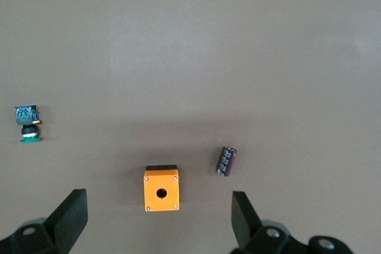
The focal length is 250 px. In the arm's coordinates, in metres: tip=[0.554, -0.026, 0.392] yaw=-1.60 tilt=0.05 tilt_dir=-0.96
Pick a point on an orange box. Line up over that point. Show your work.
Orange box: at (161, 190)
Where the gripper would land: (164, 118)
Gap right in the picture ≈ -0.011 m
Gap up in the picture ≈ -0.151 m
Picture right, in the arm's axes = (cos(yaw), sin(yaw)) = (cos(-1.60), sin(-1.60)) = (-0.029, -1.000)
Picture up, in the arm's axes = (-sin(yaw), cos(yaw)) = (1.000, -0.029)
Move = gap right × picture right + gap up × picture up = -0.011 × (-0.029, -1.000) + (-0.151) × (1.000, -0.029) = (-0.151, 0.015) m
Target = tip + move = (0.554, -0.026) + (-0.151, 0.015) = (0.403, -0.011) m
Distance to move = √((-0.151)² + 0.015²) = 0.152 m
Already lined up (within 0.02 m)? 0.152 ≥ 0.02, so no
